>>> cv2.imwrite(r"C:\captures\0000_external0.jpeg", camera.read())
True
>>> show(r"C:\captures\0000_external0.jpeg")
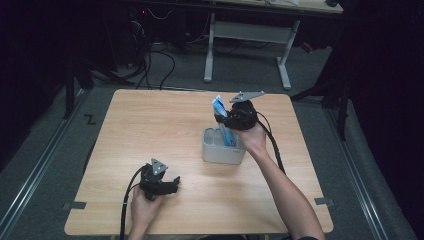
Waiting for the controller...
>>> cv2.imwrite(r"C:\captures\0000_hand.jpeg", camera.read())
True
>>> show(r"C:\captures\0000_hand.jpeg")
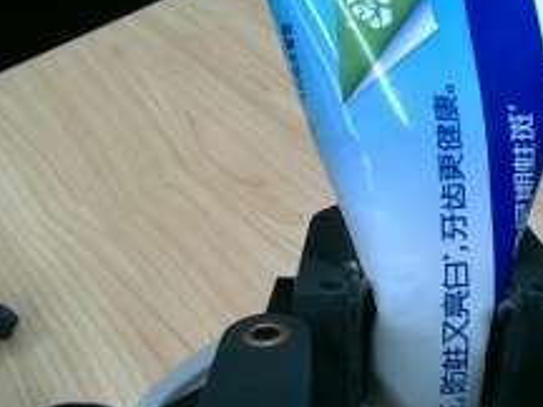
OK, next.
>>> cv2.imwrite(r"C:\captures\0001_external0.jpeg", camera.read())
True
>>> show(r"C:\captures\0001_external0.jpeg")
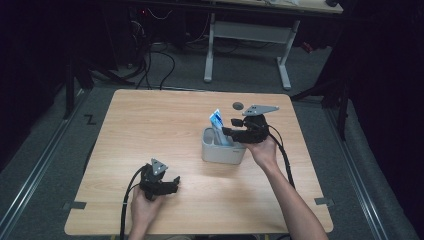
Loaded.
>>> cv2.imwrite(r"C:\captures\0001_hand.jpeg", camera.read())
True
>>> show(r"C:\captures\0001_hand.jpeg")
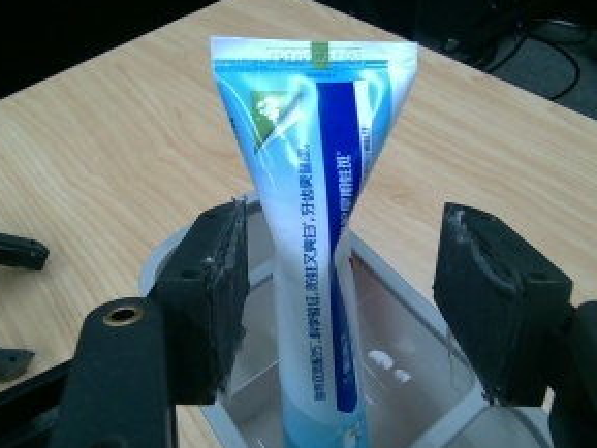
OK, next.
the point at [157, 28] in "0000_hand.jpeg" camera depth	48.9 cm
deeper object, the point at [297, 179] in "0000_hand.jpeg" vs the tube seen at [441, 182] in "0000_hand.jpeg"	the point at [297, 179] in "0000_hand.jpeg"
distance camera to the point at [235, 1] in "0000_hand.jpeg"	50.2 cm
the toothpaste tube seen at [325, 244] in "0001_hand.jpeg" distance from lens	12.2 cm
